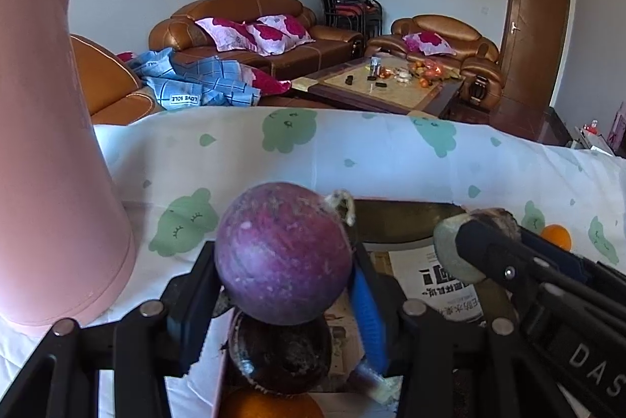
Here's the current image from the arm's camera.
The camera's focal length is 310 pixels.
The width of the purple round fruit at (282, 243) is 0.042 m.
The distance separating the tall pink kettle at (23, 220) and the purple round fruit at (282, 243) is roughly 0.137 m.
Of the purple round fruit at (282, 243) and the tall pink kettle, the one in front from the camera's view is the purple round fruit.
